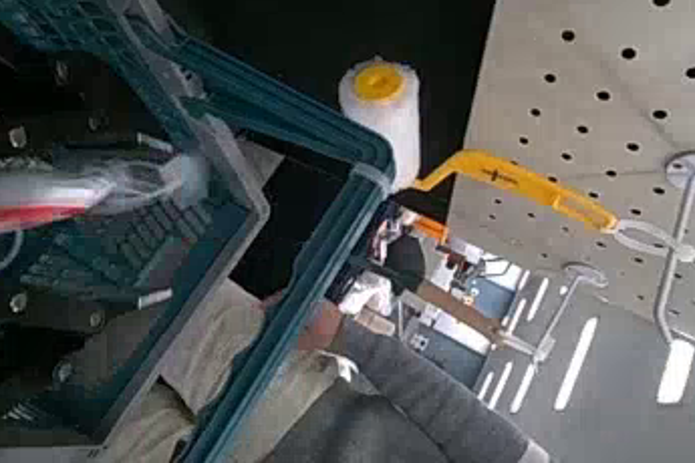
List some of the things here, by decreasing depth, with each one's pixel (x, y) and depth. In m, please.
1. yellow plastic strap: [480, 166], 0.255 m
2. white thread spool: [379, 95], 0.227 m

